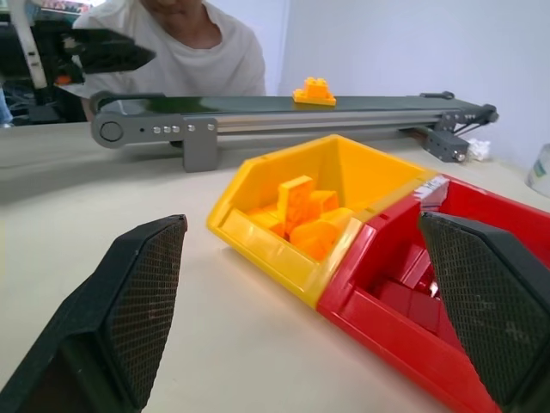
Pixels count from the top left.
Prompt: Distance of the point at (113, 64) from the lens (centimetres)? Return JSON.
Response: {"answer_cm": 35.0}

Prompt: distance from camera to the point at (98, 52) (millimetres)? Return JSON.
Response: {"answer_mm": 333}

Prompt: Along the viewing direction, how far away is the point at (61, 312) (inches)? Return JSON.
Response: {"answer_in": 2.4}

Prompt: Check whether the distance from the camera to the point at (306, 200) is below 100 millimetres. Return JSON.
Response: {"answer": false}

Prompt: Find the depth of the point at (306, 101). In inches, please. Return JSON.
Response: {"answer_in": 21.0}

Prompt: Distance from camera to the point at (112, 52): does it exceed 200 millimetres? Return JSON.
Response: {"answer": true}

